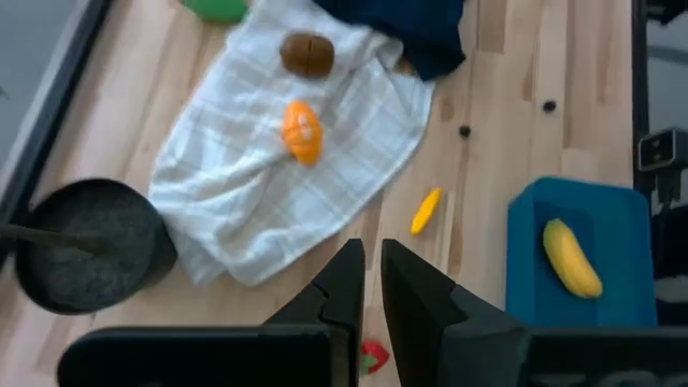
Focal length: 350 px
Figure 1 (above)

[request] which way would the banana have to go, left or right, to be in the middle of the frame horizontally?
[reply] left
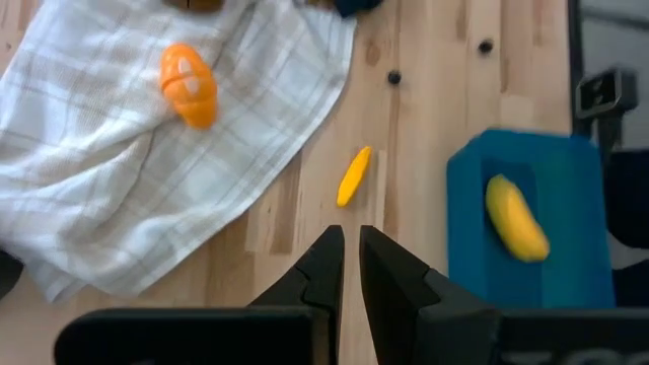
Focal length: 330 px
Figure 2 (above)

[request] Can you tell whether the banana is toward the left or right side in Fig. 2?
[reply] right
